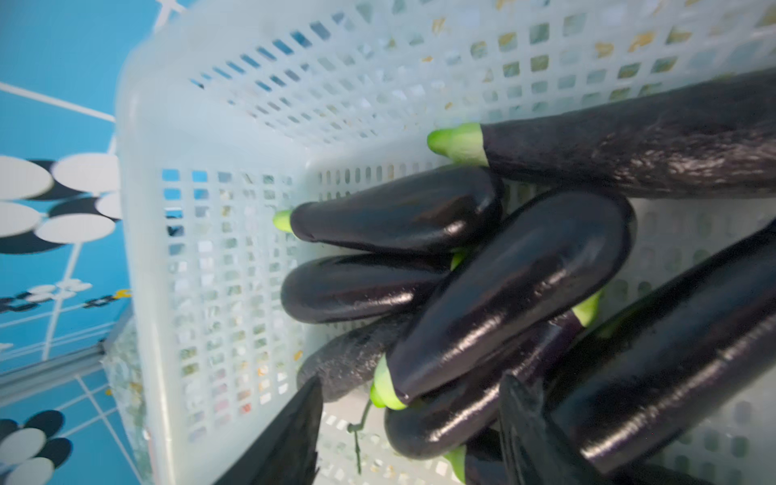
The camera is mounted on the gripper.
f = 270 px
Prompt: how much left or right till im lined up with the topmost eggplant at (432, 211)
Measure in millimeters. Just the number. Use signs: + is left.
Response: -14

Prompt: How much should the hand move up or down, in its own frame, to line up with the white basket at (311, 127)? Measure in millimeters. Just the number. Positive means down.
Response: -69

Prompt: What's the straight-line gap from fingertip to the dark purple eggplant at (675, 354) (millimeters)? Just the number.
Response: 100

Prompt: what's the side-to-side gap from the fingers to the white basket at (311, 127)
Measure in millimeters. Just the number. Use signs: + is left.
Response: 64

